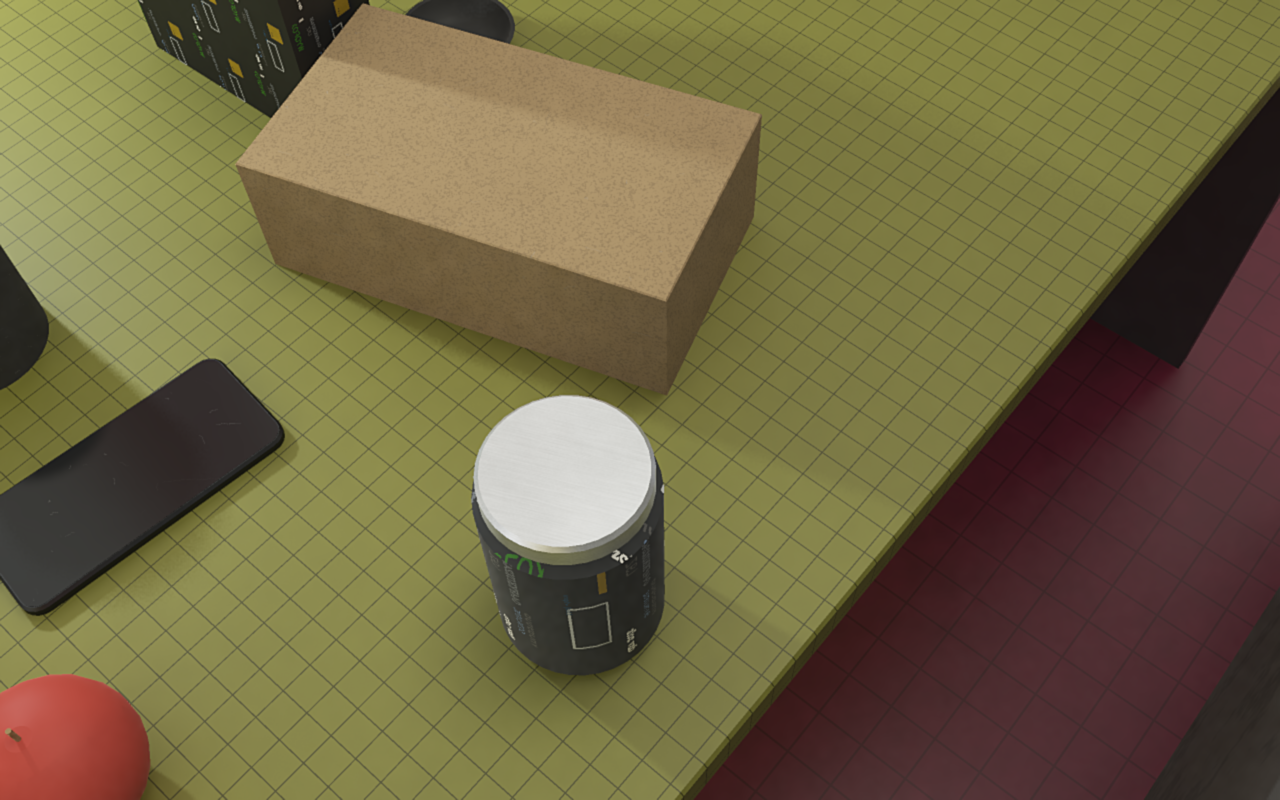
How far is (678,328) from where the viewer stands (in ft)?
2.29

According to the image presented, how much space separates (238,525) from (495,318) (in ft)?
0.59

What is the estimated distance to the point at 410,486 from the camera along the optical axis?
696 mm

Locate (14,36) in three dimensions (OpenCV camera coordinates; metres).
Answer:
(-0.436, -0.253, 0.901)

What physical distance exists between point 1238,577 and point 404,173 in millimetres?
1060

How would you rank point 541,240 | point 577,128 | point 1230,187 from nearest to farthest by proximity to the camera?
1. point 541,240
2. point 577,128
3. point 1230,187

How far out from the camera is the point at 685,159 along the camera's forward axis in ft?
2.31

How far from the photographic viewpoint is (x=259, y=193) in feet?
2.38

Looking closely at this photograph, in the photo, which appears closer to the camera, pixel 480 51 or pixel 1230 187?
pixel 480 51

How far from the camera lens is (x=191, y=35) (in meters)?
0.84

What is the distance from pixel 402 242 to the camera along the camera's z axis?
2.317 feet

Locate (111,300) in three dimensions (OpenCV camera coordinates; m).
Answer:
(-0.315, -0.059, 0.770)

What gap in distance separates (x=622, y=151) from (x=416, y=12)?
0.26m

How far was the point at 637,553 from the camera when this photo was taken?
54.8 cm

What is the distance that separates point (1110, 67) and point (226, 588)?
647 mm

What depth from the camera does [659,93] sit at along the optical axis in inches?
28.85

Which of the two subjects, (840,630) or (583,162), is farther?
(840,630)
